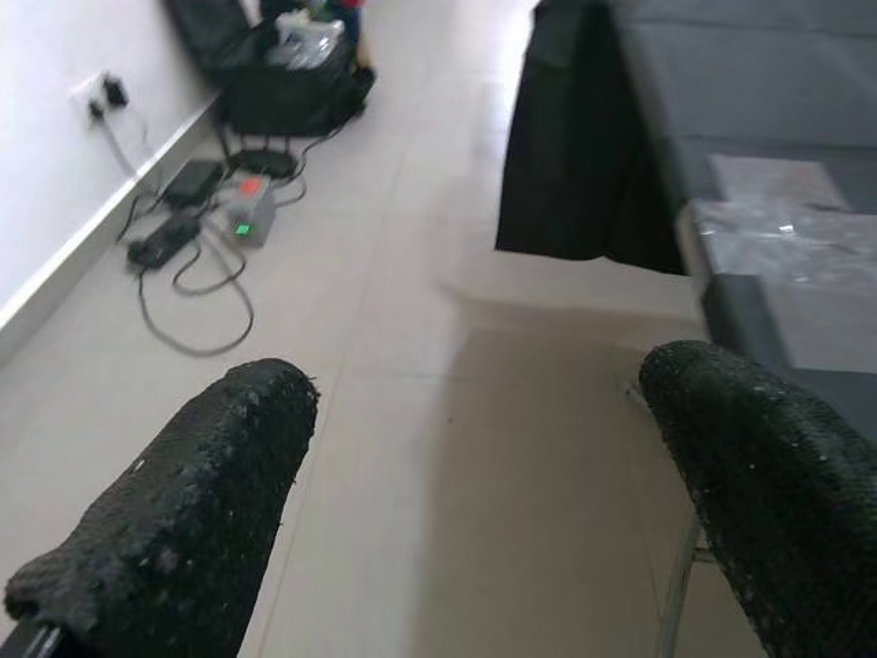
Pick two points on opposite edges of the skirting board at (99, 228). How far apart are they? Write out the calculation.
Actual size: about 6.9 cm
Endpoints: (90, 220), (114, 242)
Size in pixels = sqrt((114 - 90)^2 + (242 - 220)^2) = 33 px
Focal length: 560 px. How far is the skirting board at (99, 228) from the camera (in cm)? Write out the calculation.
Distance from the camera = focal length * actual size / size in pixels = 560 * 6.9 / 33 = 117.1 cm
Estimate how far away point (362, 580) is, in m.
0.805
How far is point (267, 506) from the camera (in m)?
0.079
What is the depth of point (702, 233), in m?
0.263
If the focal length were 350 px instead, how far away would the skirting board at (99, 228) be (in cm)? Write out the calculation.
Distance from the camera = focal length * actual size / size in pixels = 350 * 6.9 / 33 = 73.2 cm
